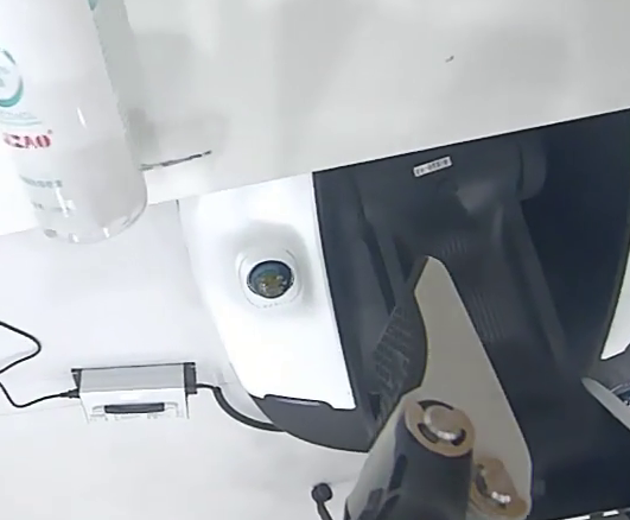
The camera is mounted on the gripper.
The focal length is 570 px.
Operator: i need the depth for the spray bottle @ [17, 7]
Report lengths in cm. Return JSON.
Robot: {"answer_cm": 11.6}
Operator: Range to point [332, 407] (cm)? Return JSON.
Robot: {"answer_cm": 83.7}
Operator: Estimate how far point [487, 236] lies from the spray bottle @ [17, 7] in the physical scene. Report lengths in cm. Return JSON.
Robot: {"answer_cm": 66.9}
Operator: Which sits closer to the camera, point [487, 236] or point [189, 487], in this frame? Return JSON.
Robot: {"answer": "point [487, 236]"}
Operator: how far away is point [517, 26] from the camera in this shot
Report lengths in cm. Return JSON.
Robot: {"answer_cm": 19.5}
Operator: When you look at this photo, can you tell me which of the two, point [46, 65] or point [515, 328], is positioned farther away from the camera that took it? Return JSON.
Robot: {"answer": "point [515, 328]"}
